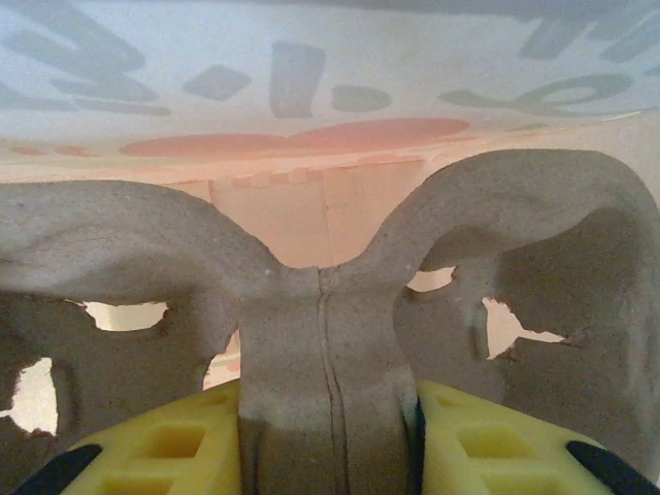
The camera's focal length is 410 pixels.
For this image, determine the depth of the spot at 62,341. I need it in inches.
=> Depth: 4 inches.
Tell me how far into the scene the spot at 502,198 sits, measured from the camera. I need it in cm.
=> It's about 8 centimeters away.
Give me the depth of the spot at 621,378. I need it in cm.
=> 11 centimeters from the camera.
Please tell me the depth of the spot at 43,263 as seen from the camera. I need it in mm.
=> 73 millimeters, roughly.
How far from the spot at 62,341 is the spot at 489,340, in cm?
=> About 12 centimeters.
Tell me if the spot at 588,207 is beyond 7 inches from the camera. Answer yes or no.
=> no
